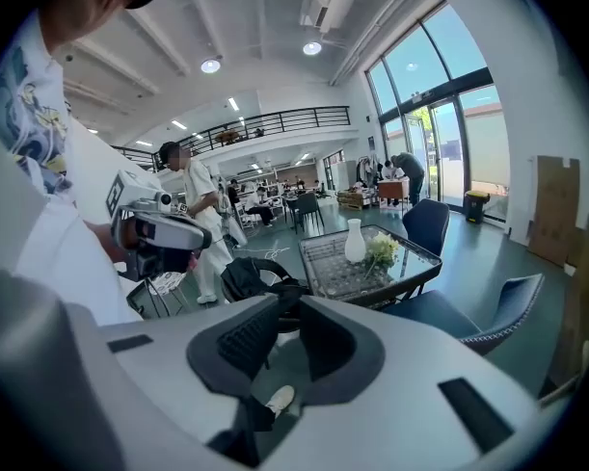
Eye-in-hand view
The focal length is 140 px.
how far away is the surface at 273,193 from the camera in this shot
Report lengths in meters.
~4.976 meters

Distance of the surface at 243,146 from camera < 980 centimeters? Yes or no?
yes

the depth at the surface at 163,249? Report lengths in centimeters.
~15.7 centimeters

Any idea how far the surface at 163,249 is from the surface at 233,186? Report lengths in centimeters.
~501.1 centimeters

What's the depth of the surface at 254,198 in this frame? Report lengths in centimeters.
~426.5 centimeters

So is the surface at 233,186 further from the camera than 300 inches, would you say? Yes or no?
no

